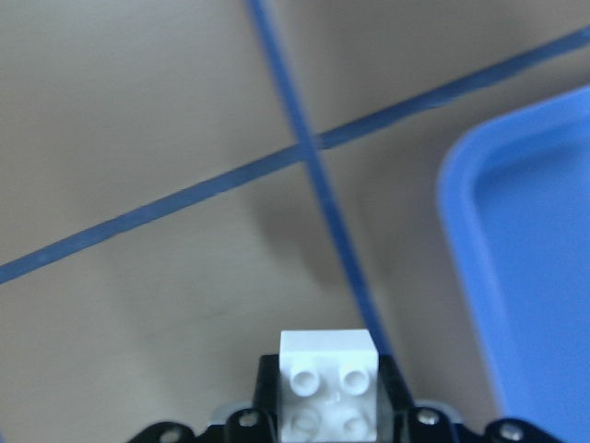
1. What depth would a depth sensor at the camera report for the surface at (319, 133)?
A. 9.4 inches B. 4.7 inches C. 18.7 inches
A. 9.4 inches
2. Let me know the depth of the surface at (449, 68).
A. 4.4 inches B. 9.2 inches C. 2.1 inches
B. 9.2 inches
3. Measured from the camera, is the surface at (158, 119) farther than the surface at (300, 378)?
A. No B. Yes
B. Yes
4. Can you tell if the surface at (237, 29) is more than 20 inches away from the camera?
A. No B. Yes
A. No
